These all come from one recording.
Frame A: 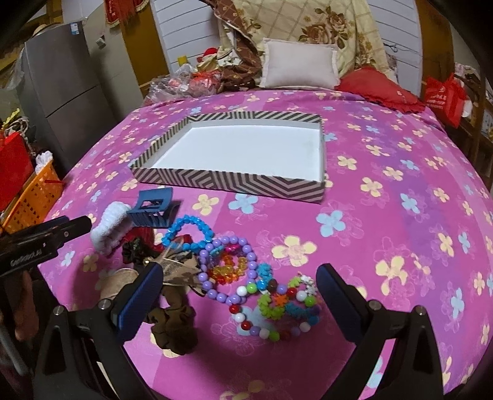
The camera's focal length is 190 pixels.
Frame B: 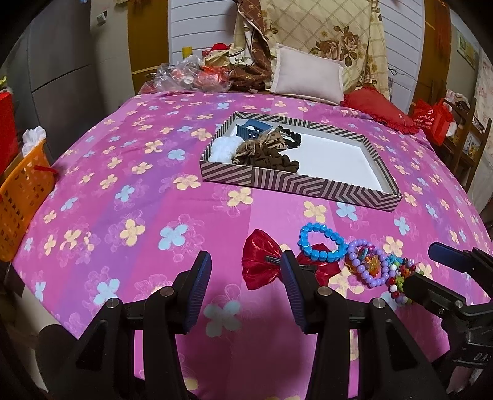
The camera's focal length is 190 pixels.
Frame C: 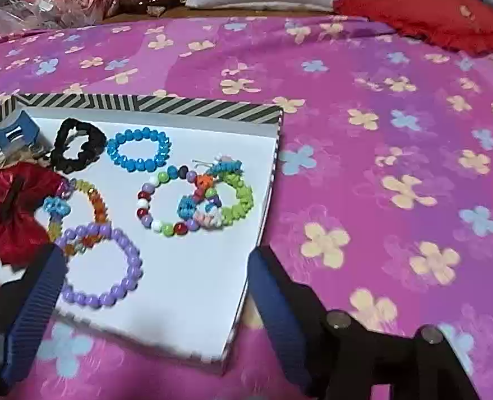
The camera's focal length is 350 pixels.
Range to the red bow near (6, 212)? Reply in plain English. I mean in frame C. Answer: From where the picture was taken, the red bow near (6, 212) is about 21.8 cm away.
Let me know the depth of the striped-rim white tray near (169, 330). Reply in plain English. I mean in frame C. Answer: Relative to the camera, the striped-rim white tray near (169, 330) sits at a depth of 20.0 cm.
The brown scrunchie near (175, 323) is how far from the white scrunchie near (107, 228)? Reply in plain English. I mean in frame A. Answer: distance from the white scrunchie near (107, 228) to the brown scrunchie near (175, 323) is roughly 16.2 cm
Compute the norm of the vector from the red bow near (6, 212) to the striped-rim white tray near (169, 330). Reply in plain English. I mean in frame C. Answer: The 3D distance between the red bow near (6, 212) and the striped-rim white tray near (169, 330) comes to 15.5 cm.
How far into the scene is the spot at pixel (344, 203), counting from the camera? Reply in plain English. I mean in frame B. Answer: From the look of it, the spot at pixel (344, 203) is 27.0 cm from the camera.
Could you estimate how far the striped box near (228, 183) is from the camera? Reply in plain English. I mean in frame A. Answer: The z-distance from the camera to the striped box near (228, 183) is 25.3 cm.
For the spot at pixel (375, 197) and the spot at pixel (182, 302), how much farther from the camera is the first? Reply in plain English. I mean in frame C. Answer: With the spot at pixel (182, 302) set to zero depth, the spot at pixel (375, 197) sits at 6.5 cm.
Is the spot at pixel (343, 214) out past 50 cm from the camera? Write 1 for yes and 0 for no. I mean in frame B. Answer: 0
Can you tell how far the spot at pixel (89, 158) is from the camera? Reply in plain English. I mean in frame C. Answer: The distance between the lens and the spot at pixel (89, 158) is 29.9 cm.
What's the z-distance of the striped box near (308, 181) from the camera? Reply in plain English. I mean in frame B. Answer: The striped box near (308, 181) is at a depth of 25.2 cm.
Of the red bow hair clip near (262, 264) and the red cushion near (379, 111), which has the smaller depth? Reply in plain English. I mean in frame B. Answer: Between the red cushion near (379, 111) and the red bow hair clip near (262, 264), the nearer to the camera turns out to be the red bow hair clip.
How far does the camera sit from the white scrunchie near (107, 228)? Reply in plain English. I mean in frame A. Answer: The distance from the camera to the white scrunchie near (107, 228) is 21.3 cm.
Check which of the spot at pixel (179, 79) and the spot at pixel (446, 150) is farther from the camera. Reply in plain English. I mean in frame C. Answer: Between the spot at pixel (179, 79) and the spot at pixel (446, 150), the more distant from the lens is the spot at pixel (179, 79).
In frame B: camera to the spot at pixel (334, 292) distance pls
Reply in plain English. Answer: The distance between the lens and the spot at pixel (334, 292) is 7.5 cm.
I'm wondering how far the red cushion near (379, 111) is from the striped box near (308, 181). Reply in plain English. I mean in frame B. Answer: Measured point to point, the striped box near (308, 181) and the red cushion near (379, 111) are 76.9 cm apart.
